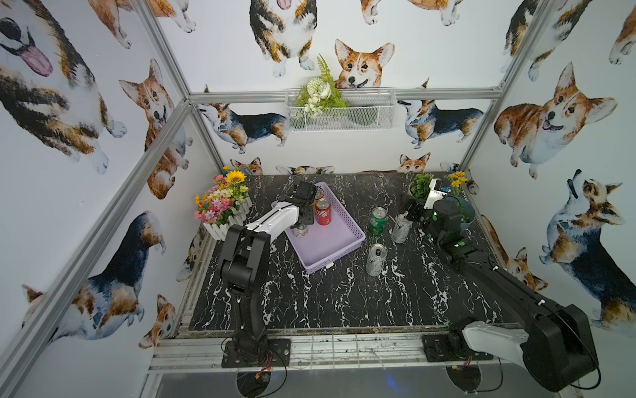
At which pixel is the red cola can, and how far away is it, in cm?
(323, 206), 97.5 cm
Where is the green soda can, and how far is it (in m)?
(377, 222), 0.956 m
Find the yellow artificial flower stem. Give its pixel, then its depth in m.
(456, 178), 0.963 m
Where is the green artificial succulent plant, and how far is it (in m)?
(420, 186), 0.998 m
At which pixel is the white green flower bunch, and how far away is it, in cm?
(320, 93), 79.2 cm
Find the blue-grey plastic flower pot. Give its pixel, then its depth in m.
(468, 213), 0.983 m
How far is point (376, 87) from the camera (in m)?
0.945
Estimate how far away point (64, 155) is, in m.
0.506
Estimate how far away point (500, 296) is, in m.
0.502
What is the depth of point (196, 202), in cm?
92.4
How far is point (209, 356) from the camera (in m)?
0.759
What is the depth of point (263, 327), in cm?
66.3
